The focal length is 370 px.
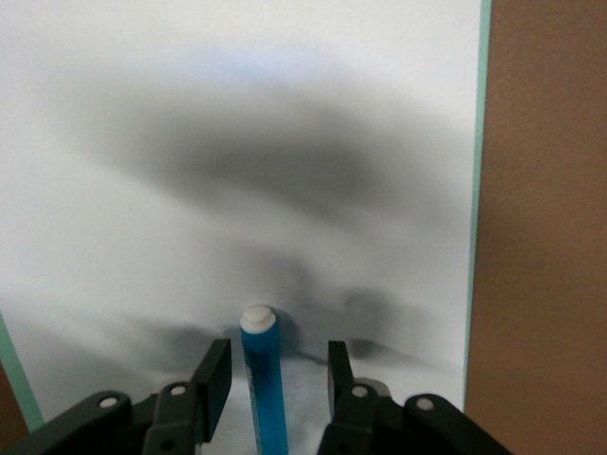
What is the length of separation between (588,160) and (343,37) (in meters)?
0.107

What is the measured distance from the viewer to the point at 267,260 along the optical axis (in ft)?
0.512

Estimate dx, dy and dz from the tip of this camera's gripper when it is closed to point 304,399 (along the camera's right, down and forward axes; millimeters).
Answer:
(10, 24, 15)

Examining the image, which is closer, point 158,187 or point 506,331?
point 158,187

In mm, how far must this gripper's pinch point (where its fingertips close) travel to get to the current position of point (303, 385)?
22

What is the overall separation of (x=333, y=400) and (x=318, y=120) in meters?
0.102

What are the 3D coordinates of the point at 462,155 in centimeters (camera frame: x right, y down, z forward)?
(6.1, -2.9, 14.2)

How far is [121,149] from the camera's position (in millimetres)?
142

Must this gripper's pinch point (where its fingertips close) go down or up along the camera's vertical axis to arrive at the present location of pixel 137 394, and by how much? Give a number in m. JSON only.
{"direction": "down", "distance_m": 0.022}

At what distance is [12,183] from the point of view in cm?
14.7

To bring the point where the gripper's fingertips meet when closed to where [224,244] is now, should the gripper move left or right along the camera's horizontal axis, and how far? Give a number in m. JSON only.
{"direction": "left", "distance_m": 0.023}

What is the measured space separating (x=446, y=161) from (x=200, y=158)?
9.6cm

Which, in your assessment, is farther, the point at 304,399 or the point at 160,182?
the point at 304,399

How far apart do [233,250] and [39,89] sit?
94 millimetres

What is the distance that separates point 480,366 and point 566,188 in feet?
0.293

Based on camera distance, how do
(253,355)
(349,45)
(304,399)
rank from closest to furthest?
(349,45) → (253,355) → (304,399)

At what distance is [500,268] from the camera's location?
0.158 m

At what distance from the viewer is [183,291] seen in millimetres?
161

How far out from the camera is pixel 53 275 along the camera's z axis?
0.524ft

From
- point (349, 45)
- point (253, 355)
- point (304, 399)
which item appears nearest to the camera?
point (349, 45)

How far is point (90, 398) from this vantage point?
110 millimetres

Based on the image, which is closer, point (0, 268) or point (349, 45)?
point (349, 45)

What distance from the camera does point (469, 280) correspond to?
0.159m

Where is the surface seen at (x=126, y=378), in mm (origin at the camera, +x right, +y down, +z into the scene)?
(-87, 72, 176)

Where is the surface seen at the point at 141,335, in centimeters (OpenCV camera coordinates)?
(-7.6, 4.9, 16.8)

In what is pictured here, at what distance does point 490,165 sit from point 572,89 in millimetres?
39

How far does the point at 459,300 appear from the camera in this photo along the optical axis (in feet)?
0.530
